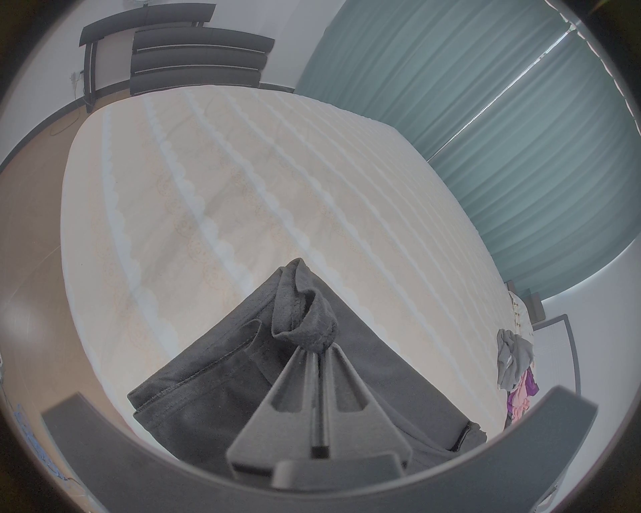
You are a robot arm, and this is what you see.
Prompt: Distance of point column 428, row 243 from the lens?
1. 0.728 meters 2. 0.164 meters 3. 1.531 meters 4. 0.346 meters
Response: 4

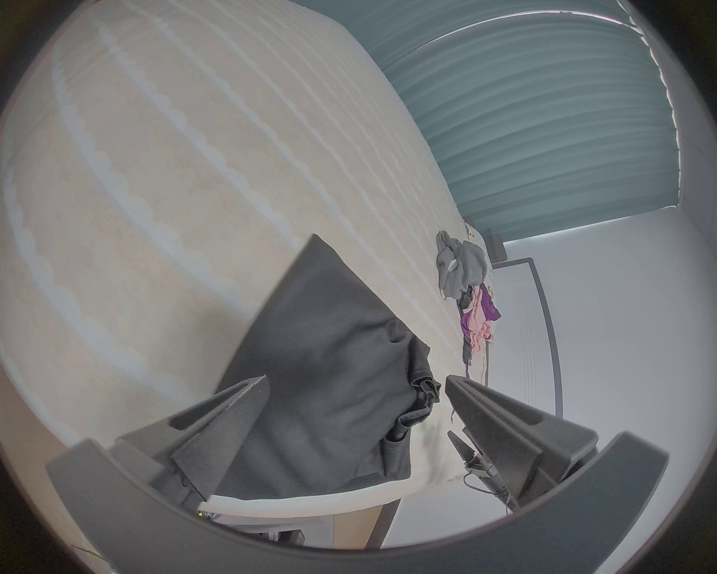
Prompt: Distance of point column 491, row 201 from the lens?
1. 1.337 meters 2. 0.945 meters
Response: 1

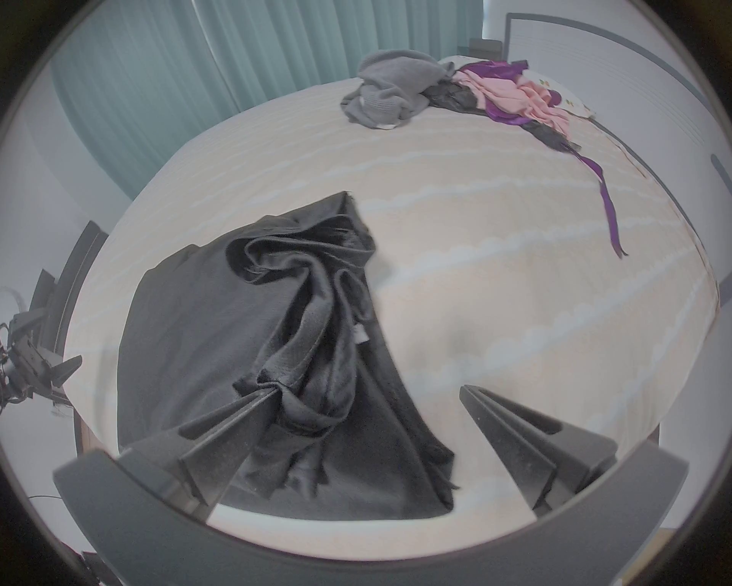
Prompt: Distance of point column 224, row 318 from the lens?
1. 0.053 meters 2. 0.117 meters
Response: 2

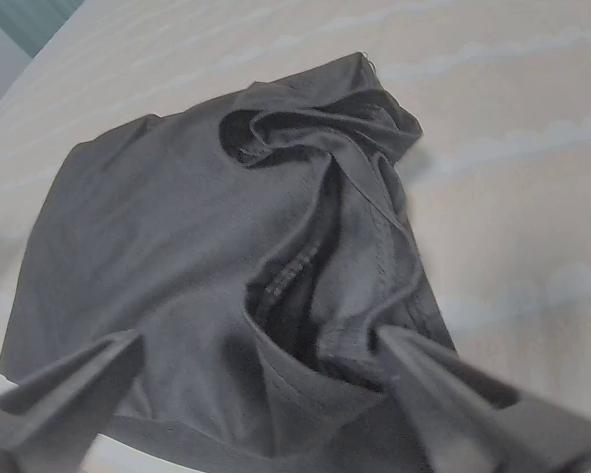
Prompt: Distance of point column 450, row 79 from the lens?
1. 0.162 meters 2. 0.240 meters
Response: 1

